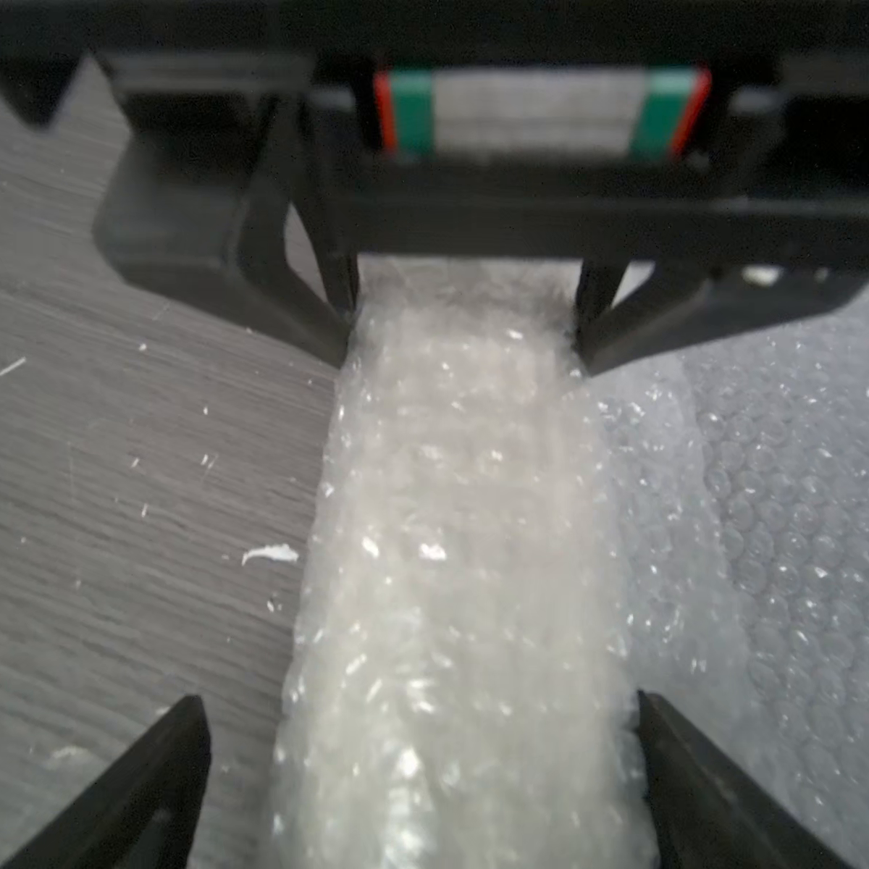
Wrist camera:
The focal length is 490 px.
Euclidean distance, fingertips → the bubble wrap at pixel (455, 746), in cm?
1.6 centimetres.

